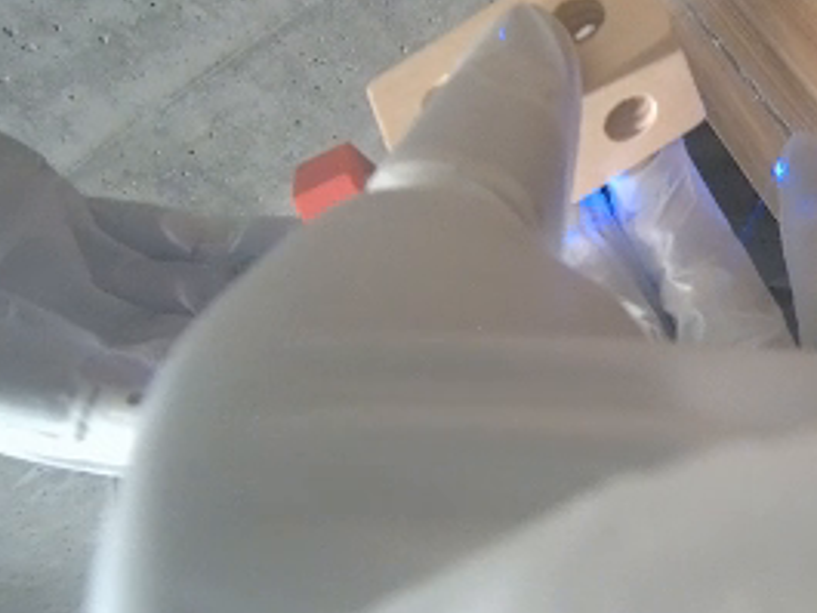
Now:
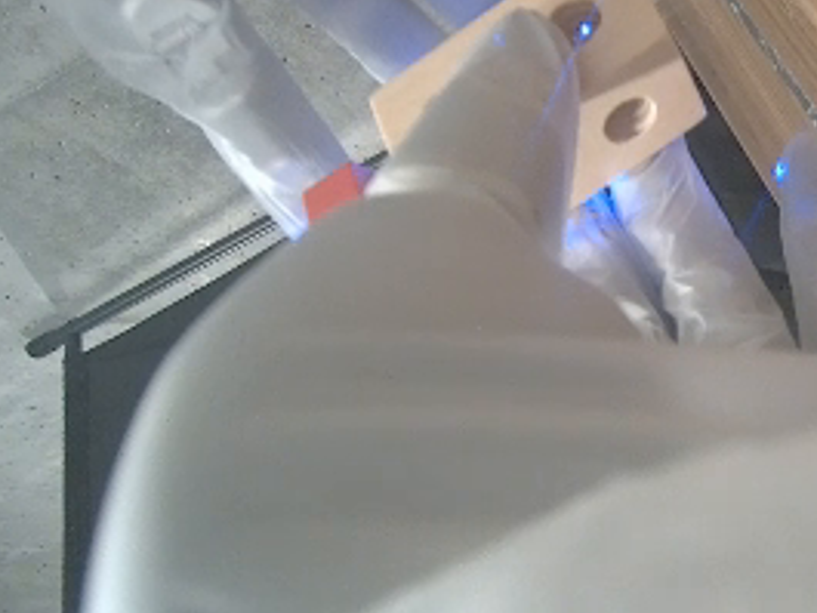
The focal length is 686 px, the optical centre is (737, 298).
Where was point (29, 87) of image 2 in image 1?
[62, 172]
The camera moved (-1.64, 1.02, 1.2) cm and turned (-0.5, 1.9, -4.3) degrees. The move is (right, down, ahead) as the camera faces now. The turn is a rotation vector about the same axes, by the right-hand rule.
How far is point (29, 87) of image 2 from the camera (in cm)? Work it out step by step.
Match in image 1: (62, 172)
Lens distortion: small, but non-square pixels can throw off triangulation
Depth by eye ≈ 64.8 cm
